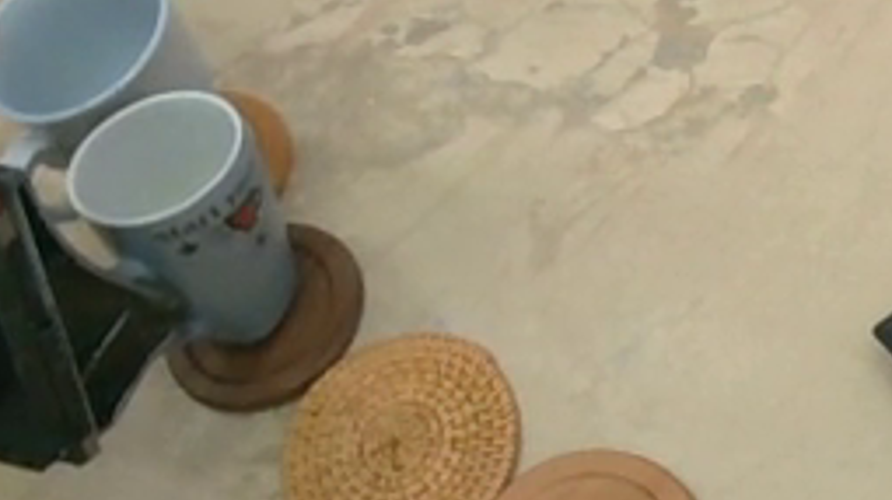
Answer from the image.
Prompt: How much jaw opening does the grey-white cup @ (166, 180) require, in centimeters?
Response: 6.0

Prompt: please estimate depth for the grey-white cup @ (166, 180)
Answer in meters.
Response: 0.534

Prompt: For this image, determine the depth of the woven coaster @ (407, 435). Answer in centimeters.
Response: 53.3

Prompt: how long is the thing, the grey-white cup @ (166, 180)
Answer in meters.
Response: 0.100

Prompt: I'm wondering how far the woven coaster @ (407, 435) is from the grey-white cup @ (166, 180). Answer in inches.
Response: 5.4

